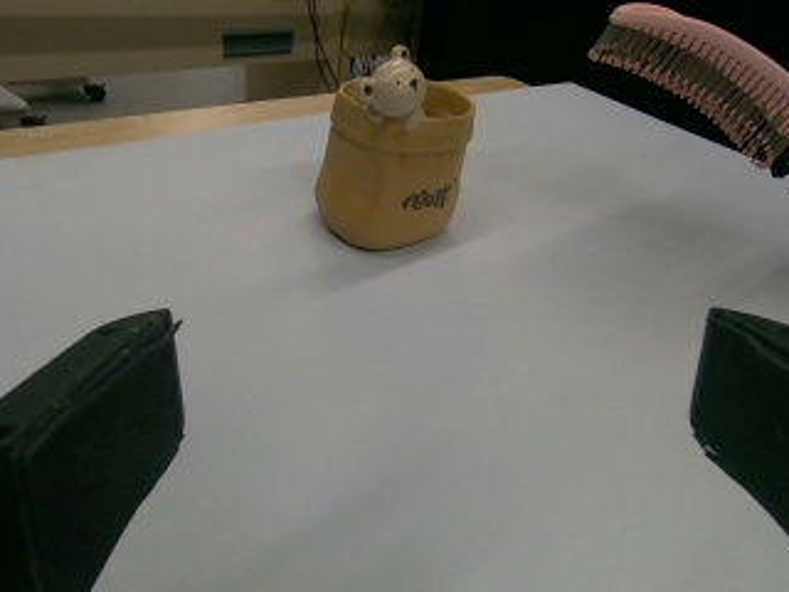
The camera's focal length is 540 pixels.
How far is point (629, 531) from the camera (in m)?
0.190
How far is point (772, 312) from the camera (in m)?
0.317
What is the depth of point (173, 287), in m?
0.259
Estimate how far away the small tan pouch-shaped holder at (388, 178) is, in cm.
29.8
